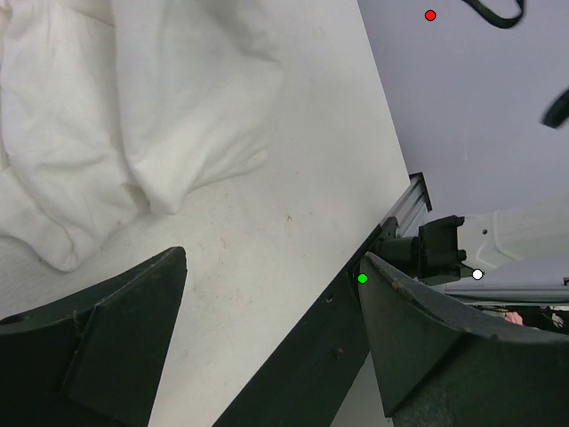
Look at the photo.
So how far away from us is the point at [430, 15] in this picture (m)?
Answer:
approximately 0.644 m
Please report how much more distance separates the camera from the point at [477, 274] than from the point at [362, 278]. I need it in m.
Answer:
approximately 0.316 m
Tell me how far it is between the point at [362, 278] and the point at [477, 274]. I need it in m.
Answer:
approximately 0.392 m
